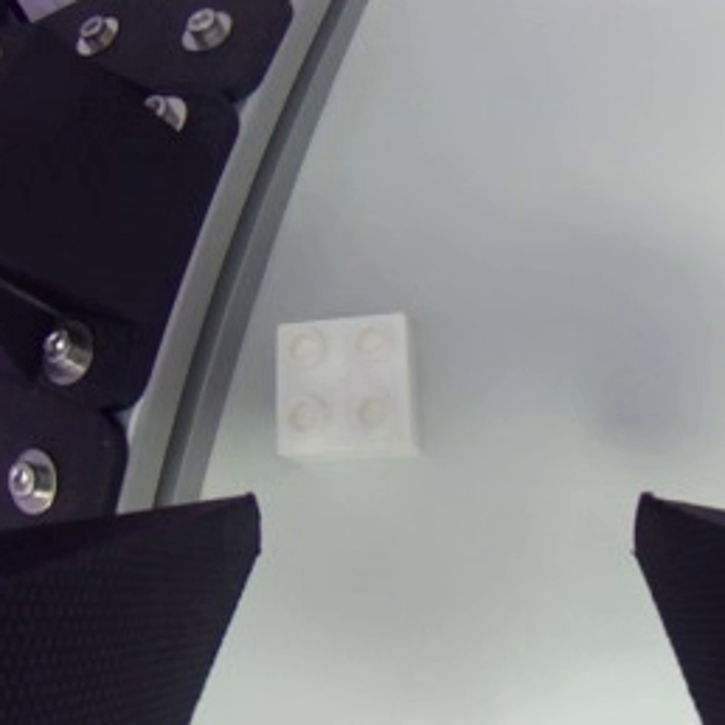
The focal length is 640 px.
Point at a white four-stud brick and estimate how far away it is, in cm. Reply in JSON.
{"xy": [347, 386], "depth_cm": 14.5}
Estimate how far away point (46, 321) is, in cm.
11.9
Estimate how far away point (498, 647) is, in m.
0.144
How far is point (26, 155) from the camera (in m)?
0.093
